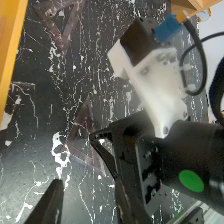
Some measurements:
Prompt: What direction, left or right, puts the gripper in line with the tray at (7, 66)? Reply in plain English.
Response: Aligning the TCP with the tray at (7, 66) requires a shift to the left.

Prompt: How far is the tray at (7, 66) from me, looking through this camera? Reply in plain English.
Response: From the look of it, the tray at (7, 66) is 0.106 m from the camera.

Prompt: Should the arm shift up or down, in the image from its camera, to be aimed at the tray at (7, 66)? Reply in plain English.
Response: For pointing at the tray at (7, 66), the required shift in the wrist image is up.

